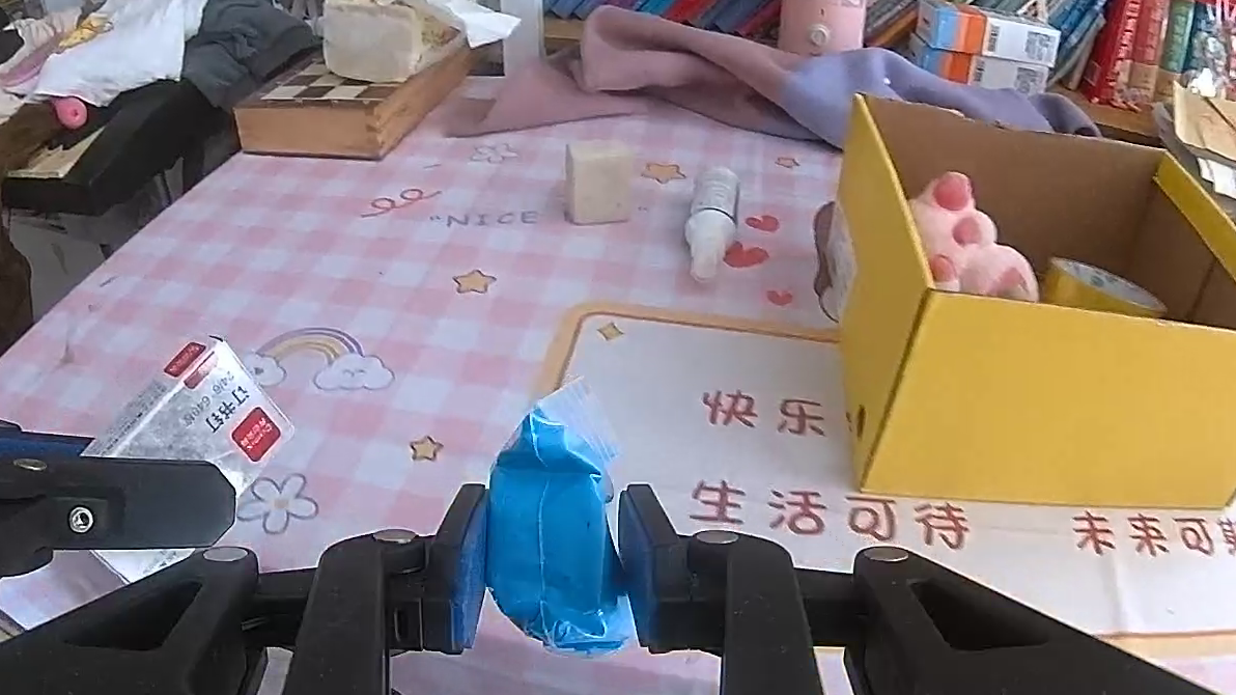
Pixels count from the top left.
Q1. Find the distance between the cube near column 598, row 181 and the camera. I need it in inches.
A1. 20.7 inches

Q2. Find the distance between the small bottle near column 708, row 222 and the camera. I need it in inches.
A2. 19.2 inches

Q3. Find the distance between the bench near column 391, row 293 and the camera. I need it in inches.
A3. 19.0 inches

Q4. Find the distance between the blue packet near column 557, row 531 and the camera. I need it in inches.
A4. 5.3 inches

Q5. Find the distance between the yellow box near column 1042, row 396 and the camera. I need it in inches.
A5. 11.3 inches

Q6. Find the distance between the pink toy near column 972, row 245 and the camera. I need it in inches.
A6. 15.5 inches

